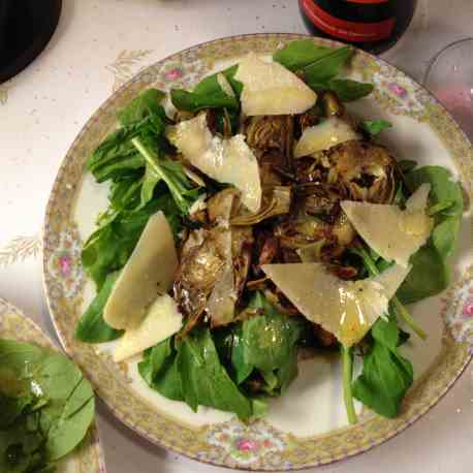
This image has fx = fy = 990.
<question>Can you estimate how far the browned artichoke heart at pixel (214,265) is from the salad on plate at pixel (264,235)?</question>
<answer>3.7 cm</answer>
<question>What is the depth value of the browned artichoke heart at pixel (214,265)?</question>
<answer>59.5 cm</answer>
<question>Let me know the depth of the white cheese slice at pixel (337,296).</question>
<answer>59.3 cm</answer>
